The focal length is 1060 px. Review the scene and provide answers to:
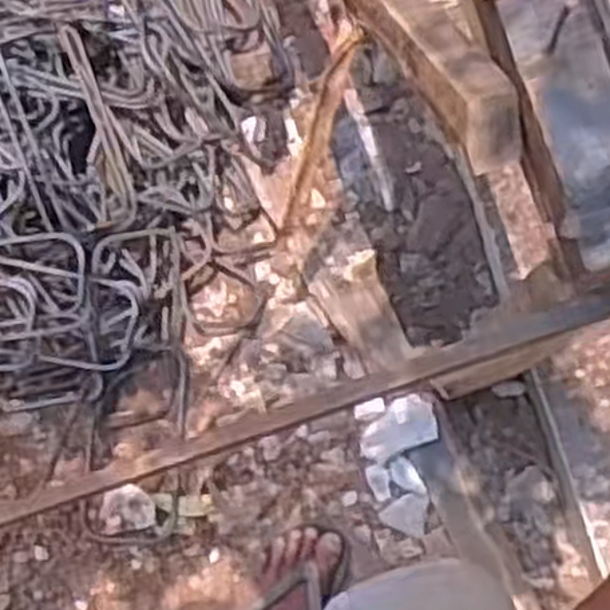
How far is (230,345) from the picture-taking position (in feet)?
4.535

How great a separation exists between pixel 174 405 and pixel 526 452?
462mm

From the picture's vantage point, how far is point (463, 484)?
4.405 feet

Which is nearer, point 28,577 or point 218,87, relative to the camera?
point 28,577

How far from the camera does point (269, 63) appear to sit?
1498mm

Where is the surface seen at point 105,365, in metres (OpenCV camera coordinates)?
(-0.243, 0.074, 1.279)

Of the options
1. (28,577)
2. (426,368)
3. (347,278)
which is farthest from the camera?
(347,278)

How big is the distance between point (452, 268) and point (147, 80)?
0.465m

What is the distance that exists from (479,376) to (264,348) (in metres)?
0.277

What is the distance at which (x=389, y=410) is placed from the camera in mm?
1332

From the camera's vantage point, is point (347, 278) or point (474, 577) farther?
point (347, 278)

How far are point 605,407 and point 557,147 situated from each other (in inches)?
29.18

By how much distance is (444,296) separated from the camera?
1.420 m

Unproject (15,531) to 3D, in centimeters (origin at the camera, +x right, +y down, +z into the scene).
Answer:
(-34.8, 27.3, 125.8)

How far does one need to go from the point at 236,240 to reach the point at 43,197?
275 mm

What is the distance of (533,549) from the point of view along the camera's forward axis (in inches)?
54.19

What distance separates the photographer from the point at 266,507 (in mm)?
1359

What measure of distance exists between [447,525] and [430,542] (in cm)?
3.2

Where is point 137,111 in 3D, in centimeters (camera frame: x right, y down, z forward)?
(-21.0, -24.1, 133.1)

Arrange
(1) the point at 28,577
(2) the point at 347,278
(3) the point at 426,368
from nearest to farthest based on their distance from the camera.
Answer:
(3) the point at 426,368
(1) the point at 28,577
(2) the point at 347,278

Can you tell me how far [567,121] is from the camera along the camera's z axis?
0.678m

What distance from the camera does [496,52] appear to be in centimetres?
74.1

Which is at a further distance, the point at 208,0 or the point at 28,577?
the point at 208,0
